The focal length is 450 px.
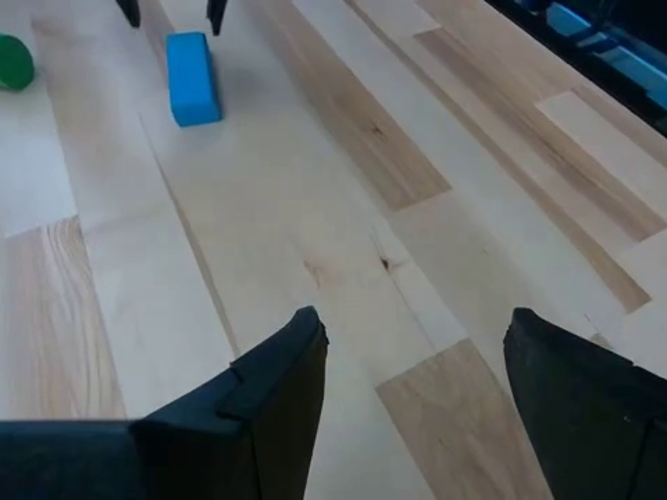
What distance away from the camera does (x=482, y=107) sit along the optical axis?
27.4cm

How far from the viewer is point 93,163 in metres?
0.254

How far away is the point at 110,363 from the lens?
0.188m

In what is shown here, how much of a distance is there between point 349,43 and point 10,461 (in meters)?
0.325

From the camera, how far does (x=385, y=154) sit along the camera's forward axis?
0.827 ft

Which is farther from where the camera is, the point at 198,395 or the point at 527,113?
the point at 527,113

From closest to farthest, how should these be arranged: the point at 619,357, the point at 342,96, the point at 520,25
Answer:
the point at 619,357
the point at 342,96
the point at 520,25

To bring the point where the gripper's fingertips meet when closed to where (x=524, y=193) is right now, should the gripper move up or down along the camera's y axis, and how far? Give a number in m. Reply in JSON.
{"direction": "up", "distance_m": 0.050}

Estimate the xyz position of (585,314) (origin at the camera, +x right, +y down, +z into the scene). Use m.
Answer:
(0.113, 0.029, 0.191)

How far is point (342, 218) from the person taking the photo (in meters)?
0.227

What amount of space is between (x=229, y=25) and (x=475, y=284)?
0.854 feet

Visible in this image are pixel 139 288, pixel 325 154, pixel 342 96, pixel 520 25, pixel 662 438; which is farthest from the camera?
pixel 520 25

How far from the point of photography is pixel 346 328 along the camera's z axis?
0.192m

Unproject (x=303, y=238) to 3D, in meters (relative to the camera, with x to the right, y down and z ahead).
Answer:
(-0.014, -0.006, 0.221)

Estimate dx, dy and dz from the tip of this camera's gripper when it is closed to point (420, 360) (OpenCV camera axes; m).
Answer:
(0.016, 0.025, 0.075)

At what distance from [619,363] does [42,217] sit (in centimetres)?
25.2

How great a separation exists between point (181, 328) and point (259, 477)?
143 millimetres

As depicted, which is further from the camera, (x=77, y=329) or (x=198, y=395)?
(x=77, y=329)

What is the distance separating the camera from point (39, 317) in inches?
7.90

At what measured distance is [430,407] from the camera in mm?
172

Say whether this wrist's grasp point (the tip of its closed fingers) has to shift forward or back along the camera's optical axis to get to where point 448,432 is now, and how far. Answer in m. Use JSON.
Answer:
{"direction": "forward", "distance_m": 0.058}

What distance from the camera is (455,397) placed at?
173 mm

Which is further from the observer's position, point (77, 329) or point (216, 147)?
point (216, 147)

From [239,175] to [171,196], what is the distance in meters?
0.036

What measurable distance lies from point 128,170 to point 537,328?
0.228m

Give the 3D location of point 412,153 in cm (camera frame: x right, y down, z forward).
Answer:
(4.5, -5.5, 25.2)

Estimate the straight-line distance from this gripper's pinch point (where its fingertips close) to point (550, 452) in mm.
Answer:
39
